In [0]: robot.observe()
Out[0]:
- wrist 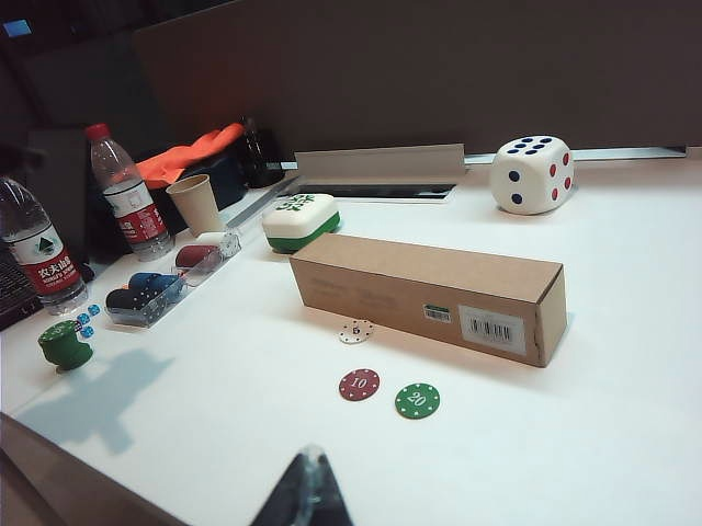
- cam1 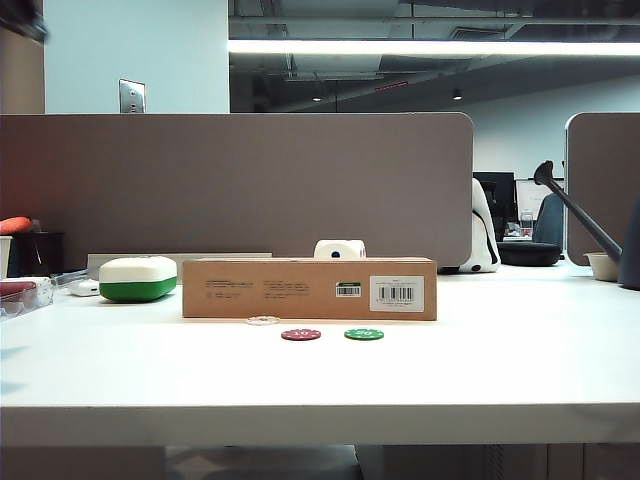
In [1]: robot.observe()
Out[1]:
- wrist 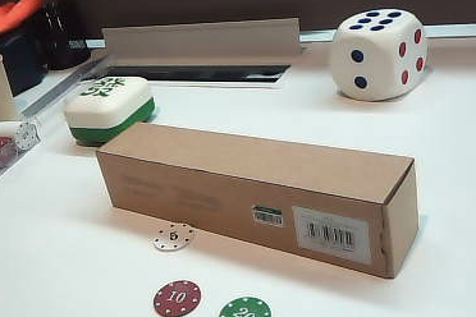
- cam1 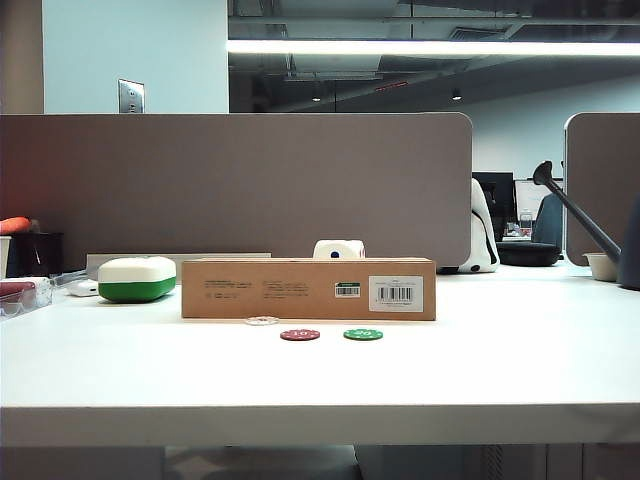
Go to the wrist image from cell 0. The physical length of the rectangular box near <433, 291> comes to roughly 29 cm.
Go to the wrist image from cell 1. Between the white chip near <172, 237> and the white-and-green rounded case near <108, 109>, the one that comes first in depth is the white chip.
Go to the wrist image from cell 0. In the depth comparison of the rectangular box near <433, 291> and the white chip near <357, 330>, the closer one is the rectangular box.
